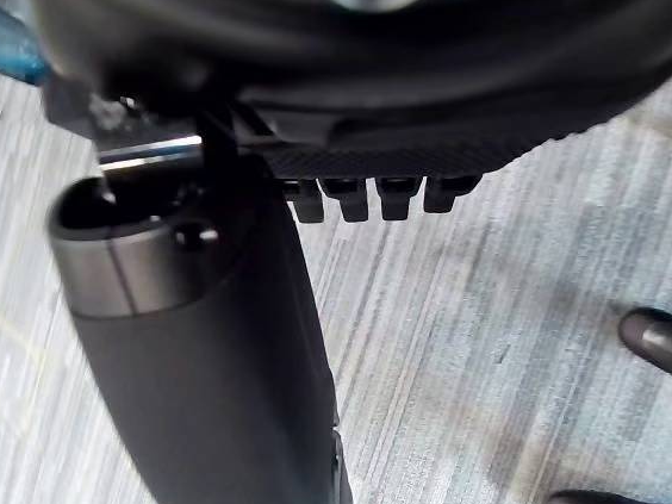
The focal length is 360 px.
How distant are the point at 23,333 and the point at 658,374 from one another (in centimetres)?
154.0

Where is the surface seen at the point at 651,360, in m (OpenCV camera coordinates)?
(0.414, 0.142, 0.437)

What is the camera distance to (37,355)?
107.2 centimetres

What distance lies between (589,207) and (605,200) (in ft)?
0.074

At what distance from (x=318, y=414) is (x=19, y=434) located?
146.9cm

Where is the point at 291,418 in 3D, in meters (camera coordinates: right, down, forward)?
(-0.007, 0.026, 0.055)

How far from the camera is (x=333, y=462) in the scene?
2.75 inches

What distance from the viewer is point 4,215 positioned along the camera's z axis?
49.83 inches

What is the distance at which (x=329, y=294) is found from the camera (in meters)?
0.658

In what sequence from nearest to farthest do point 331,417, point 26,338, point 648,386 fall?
point 331,417
point 648,386
point 26,338

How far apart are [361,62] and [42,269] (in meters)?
1.384

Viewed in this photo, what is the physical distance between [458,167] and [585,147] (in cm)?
57.7

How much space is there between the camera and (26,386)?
42.56 inches

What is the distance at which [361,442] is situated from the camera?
59.6cm

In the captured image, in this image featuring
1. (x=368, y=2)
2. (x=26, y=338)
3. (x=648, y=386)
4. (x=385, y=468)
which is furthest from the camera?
(x=26, y=338)

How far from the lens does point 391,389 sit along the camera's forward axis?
0.585 m

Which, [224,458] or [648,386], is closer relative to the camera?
[224,458]

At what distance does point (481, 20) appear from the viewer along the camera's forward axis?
0.037 m

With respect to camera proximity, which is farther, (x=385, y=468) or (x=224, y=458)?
(x=385, y=468)

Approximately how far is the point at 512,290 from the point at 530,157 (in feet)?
0.673

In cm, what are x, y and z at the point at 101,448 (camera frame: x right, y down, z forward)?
(-57.6, 48.6, 89.1)

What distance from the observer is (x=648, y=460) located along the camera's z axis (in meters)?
0.434

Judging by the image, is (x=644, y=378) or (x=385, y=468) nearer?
(x=644, y=378)
